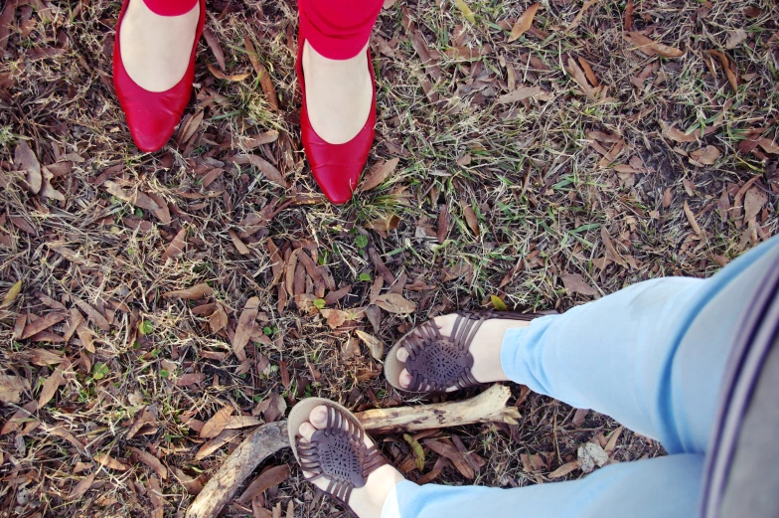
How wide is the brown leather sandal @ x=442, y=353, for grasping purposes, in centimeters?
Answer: About 9.5 centimeters
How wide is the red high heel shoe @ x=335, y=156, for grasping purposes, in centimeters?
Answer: About 8.4 centimeters
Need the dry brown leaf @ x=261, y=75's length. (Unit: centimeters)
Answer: About 10.2 centimeters
